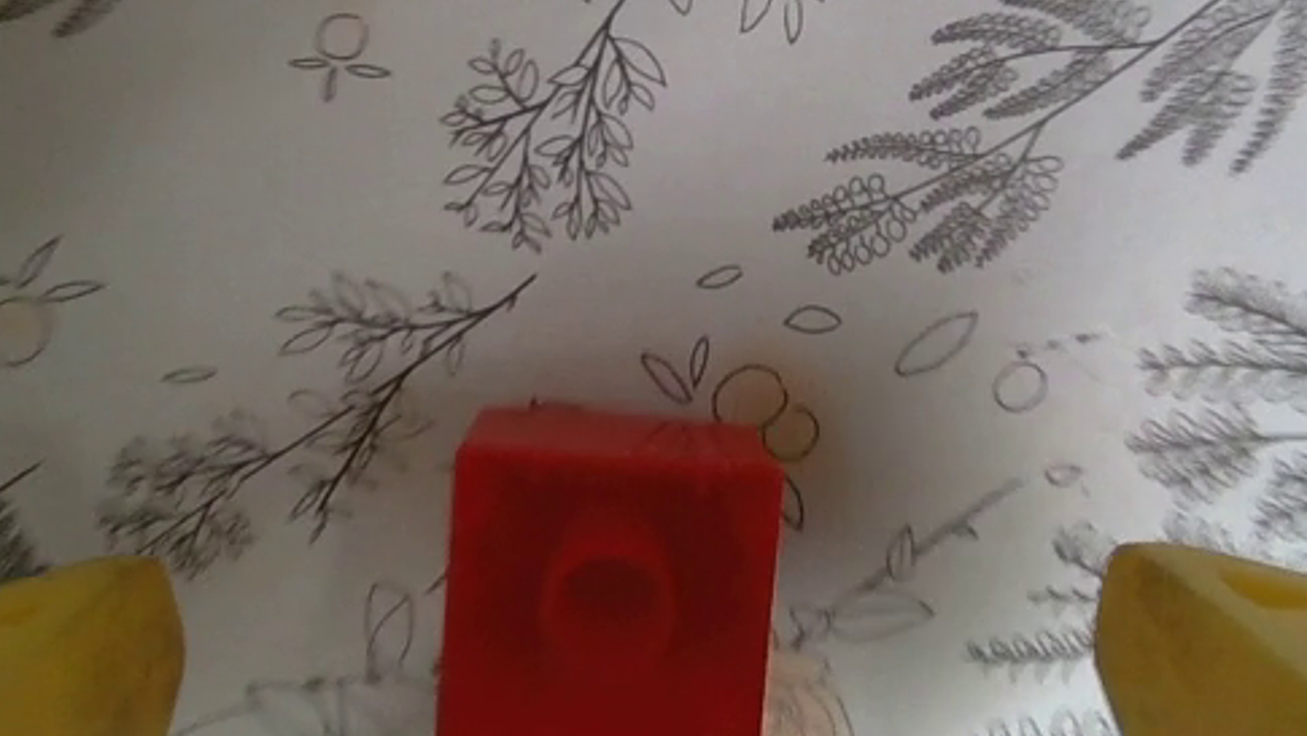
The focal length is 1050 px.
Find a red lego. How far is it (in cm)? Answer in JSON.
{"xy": [615, 540], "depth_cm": 10.2}
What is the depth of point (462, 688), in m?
0.103
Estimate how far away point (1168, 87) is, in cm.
12.4
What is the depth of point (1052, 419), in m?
0.125
